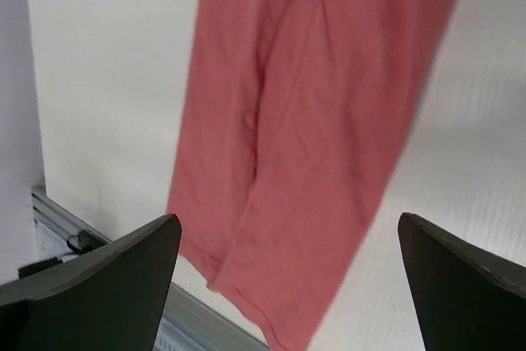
Prompt: To grab the red cloth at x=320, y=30, do I steer left or right?
Response: Confirmed: right.

Prompt: In gripper-forward terms, how far away is the red cloth from the tips?
Response: Approximately 216 millimeters.

